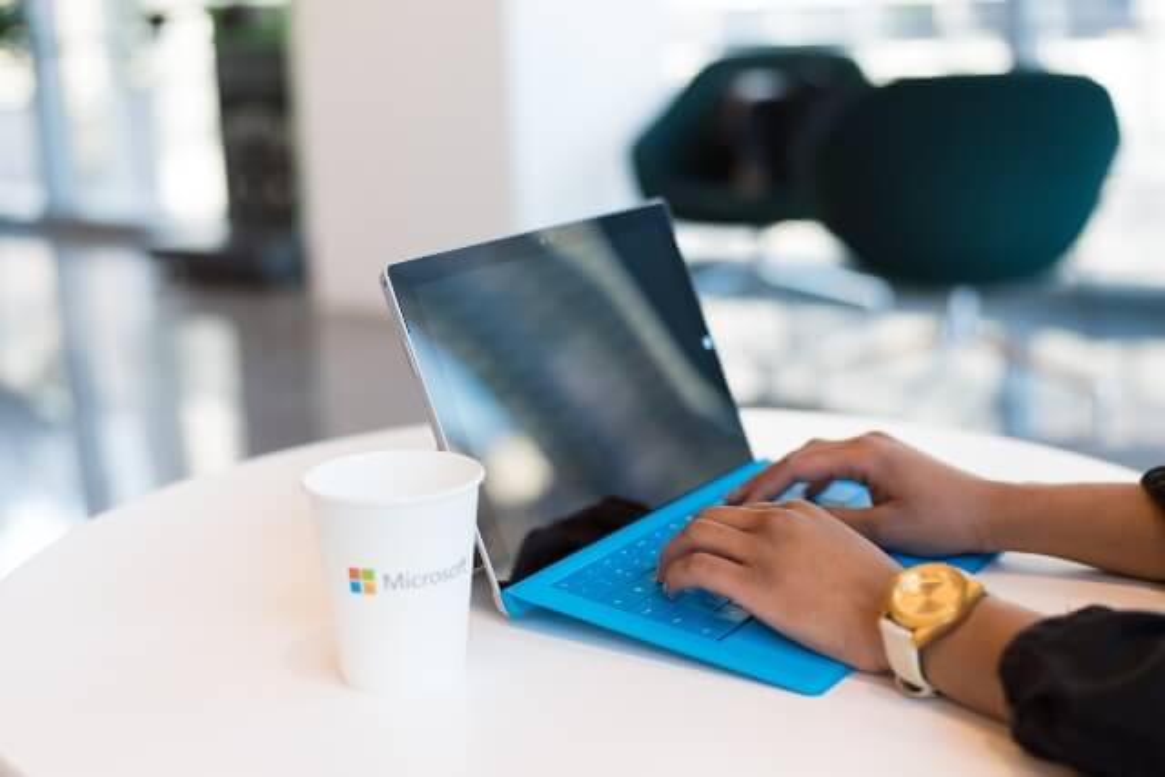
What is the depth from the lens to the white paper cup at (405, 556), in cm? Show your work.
Opposite edges: (392, 449), (392, 693)
True span parallel to the image plane ≈ 12.8 cm
Apparent span = 693 − 449 = 244 px
Focal length ≈ 1410 px
Distance = focal length × true span ÷ apparent span = 1410 × 12.8 ÷ 244 = 74.0 cm
